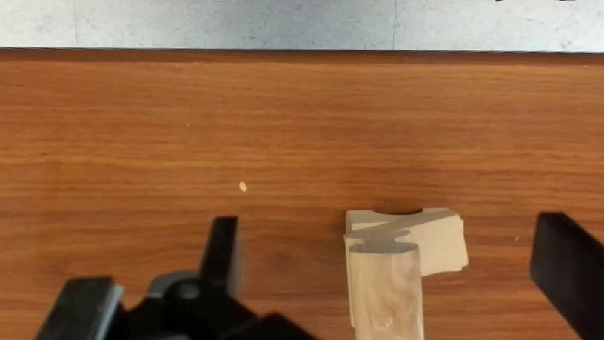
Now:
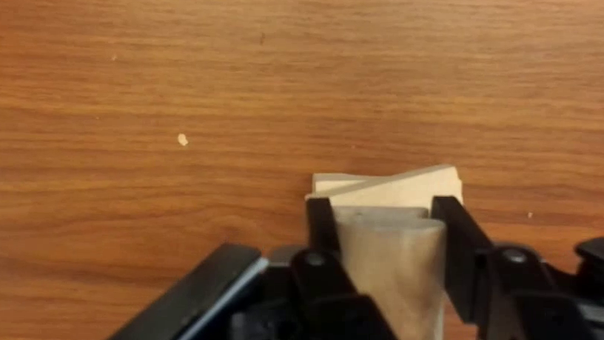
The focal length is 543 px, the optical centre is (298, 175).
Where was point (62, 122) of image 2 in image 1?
[148, 175]
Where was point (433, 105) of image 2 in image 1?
[440, 156]
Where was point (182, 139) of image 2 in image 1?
[242, 186]
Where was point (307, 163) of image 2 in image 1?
[341, 202]
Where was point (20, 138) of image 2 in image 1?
[114, 188]
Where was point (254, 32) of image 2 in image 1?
[299, 103]
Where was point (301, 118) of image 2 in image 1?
[336, 168]
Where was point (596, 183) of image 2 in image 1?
[569, 212]
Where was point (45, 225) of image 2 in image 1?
[136, 254]
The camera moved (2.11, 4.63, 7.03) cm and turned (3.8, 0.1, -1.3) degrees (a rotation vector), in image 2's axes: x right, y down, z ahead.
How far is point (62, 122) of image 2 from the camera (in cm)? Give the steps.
Match in image 1: (148, 175)
Lens distortion: small
Without the rotation = (148, 175) rotated by (-3.8, -0.1, 1.3) degrees = (146, 208)
Disparity in y = 208 − 122 = 86 px
Pixels from centre = 208 − 175 = 33 px
Depth = (focal length × move down − pixels from centre × move ahead) ÷ disparity = (543 × 4.63 − 33 × 7.03) ÷ 86 = (2514.09 − 231.99) ÷ 86 = 2282.1 ÷ 86 = 26.5 cm
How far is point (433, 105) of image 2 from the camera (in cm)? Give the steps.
Match in image 1: (440, 156)
Lens distortion: small
Without the rotation = (440, 156) rotated by (-3.8, -0.1, 1.3) degrees = (439, 195)
Disparity in y = 195 − 105 = 90 px
Pixels from centre = 195 − 175 = 20 px
Depth = (focal length × move down − pixels from centre × move ahead) ÷ disparity = (543 × 4.63 − 20 × 7.03) ÷ 90 = (2514.09 − 140.6) ÷ 90 = 2373.49 ÷ 90 = 26.4 cm
